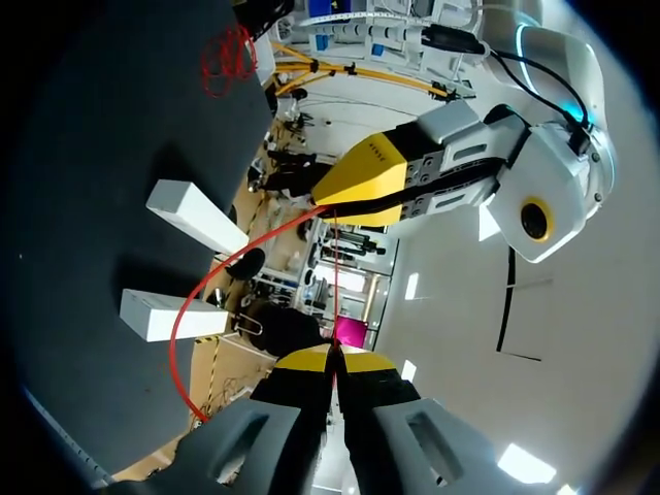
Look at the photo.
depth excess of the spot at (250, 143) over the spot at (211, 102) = 8.9 inches
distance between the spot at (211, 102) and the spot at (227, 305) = 83.5 inches
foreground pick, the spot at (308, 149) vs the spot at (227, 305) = the spot at (227, 305)
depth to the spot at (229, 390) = 89.0 inches
